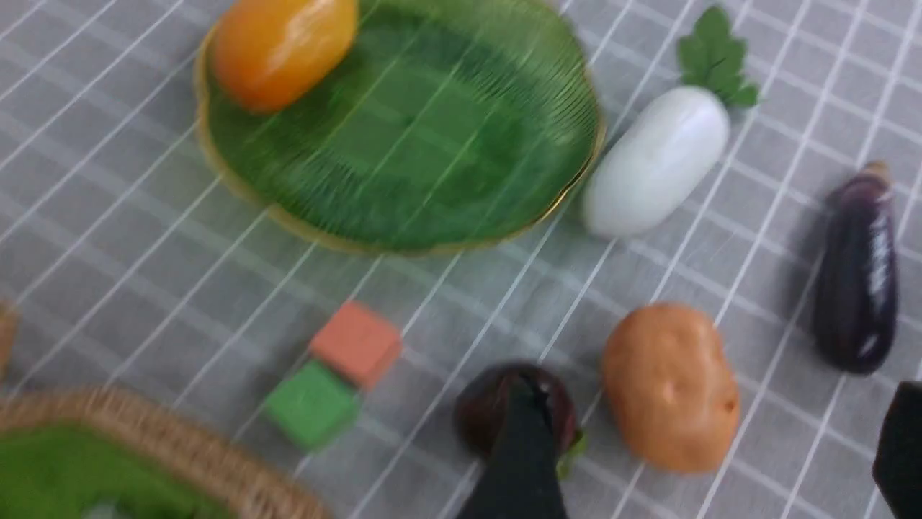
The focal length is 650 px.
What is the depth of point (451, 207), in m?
0.431
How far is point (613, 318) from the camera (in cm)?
40.6
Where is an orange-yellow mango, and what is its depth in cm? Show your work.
Position in the image: (282, 46)
Opposite edges: (211, 57), (343, 57)
Size in pixels = 343 - 211 = 132 px
True size: about 8.3 cm
Depth = focal length * true size / size in pixels = 650 * 8.3 / 132 = 40.9 cm
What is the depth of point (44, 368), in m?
0.371
